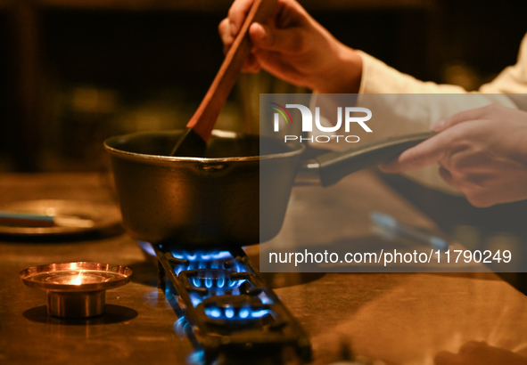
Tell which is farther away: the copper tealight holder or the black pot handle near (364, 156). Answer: black pot handle
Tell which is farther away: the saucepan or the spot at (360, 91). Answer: spot at (360, 91)
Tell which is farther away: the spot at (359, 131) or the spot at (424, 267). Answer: spot at (359, 131)
